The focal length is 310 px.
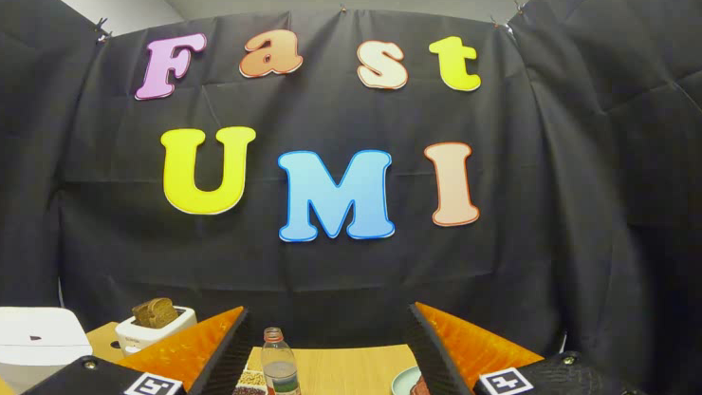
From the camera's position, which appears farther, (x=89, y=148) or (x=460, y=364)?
(x=89, y=148)

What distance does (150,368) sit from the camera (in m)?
0.074

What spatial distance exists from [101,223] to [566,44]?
6.840 feet

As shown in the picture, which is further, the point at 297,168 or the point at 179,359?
the point at 297,168

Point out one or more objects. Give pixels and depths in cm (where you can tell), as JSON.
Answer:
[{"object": "plastic bottle", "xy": [282, 370], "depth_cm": 43.3}, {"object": "rice cooker", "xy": [31, 343]}, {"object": "green plate", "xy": [403, 388], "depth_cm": 50.8}]

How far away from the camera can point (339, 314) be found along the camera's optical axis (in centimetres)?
93.1

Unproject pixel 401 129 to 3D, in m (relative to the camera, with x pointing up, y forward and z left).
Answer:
(0.266, 1.034, -0.180)

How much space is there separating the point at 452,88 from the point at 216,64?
954 millimetres

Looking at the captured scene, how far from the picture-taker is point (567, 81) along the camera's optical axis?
91.3 cm

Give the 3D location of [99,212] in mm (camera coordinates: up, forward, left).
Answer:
(-85, 908, 992)

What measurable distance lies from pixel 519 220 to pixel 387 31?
0.995 meters

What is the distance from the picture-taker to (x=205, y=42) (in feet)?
3.474

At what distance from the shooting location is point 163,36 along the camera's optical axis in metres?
1.034

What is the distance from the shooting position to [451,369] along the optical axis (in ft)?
0.284

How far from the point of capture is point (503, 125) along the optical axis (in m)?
1.056

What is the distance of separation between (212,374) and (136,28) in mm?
3238

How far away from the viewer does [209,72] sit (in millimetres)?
1036
